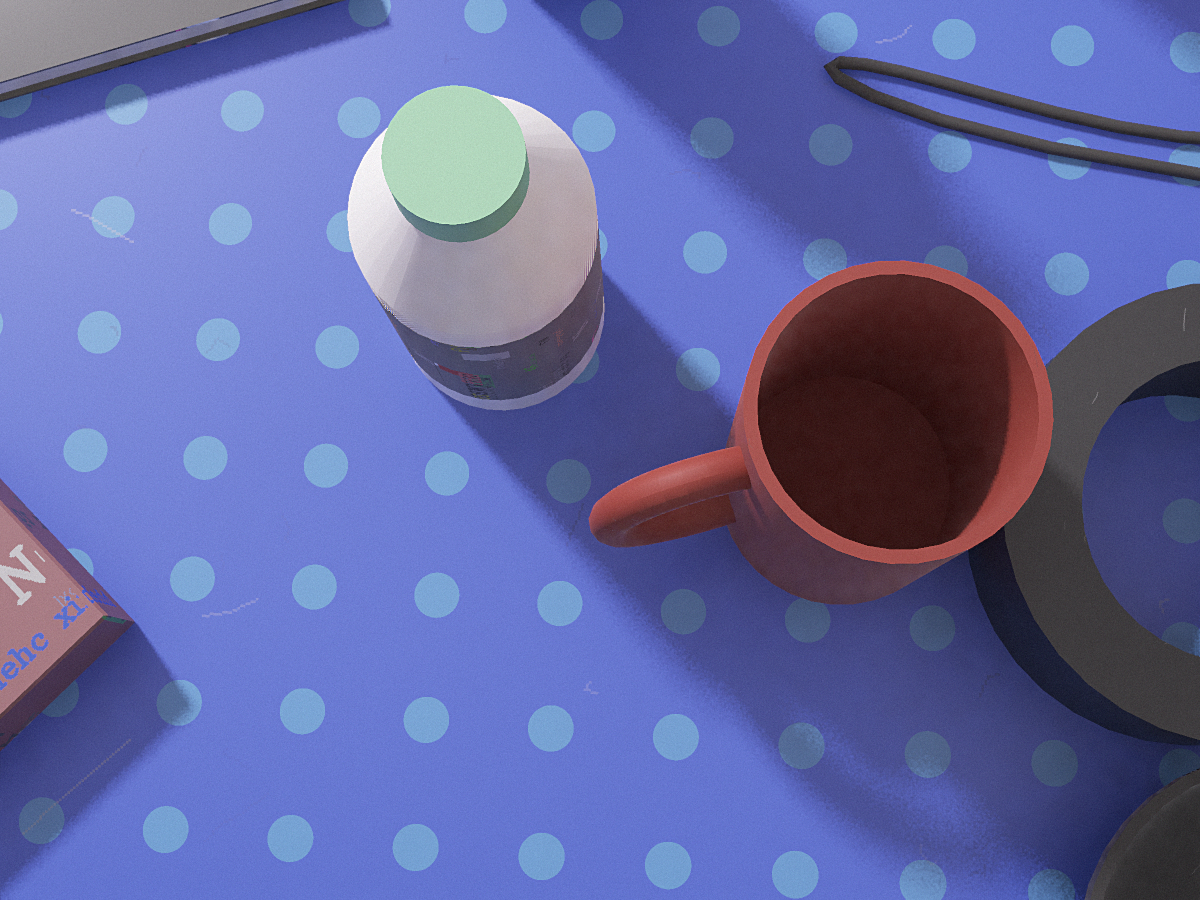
I need to know: is the bottle at <482, 246> over 900 mm from the camera? Yes or no?
No.
please estimate depth for the mug at <862, 438>
Use millimeters.
475 mm.
What's the range from the camera to the spot at pixel <981, 359> in millimeters?
400 mm.
What depth would a depth sensor at the camera report for the spot at pixel <1077, 543> in millimeters?
425 mm.
Find the distance between the spot at pixel <1003, 797> and the camera. Use millimeters.
463 mm.
Please estimate how far the bottle at <482, 246> lies from the mug at <862, 438>. Use millimeters.
147 mm.
Could you figure out which of the spot at pixel <406, 772> and the spot at pixel <611, 518> is farther away?
The spot at pixel <406, 772>.
I'd like the distance from the camera to the spot at pixel <1095, 368>. Use millimeters.
433 mm.
